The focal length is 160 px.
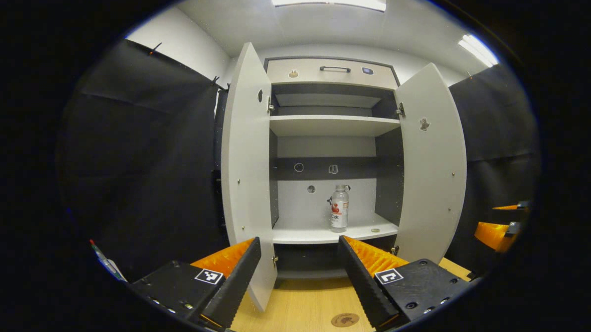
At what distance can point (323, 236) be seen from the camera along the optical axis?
0.506 meters

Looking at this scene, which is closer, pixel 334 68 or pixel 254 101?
pixel 254 101

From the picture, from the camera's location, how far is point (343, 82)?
45.7cm

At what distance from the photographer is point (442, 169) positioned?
0.878ft

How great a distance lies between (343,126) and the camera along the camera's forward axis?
54.6 cm

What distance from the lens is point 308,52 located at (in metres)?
1.384

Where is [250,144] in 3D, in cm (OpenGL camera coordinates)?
(-9.0, 5.0, -31.2)

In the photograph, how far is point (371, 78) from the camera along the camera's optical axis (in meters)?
0.451

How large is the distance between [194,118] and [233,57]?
1380 millimetres

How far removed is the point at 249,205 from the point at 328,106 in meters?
0.628

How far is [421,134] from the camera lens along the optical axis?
348 mm

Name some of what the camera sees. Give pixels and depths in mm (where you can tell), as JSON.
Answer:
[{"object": "clear bottle", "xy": [338, 208]}, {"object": "small round disc", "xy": [375, 231], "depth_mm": 492}, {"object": "handle", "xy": [335, 68], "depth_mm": 458}, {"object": "wooden tabletop", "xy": [301, 305]}, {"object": "round brown coaster", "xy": [345, 319]}]

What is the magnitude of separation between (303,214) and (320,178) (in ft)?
0.682

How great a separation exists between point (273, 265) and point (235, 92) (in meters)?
0.550

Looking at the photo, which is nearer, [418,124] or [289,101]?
[418,124]

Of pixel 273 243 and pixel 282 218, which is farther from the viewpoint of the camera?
pixel 282 218

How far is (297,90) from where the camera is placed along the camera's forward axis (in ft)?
1.714

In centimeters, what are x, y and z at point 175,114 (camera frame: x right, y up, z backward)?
(-66.3, 32.4, -65.4)
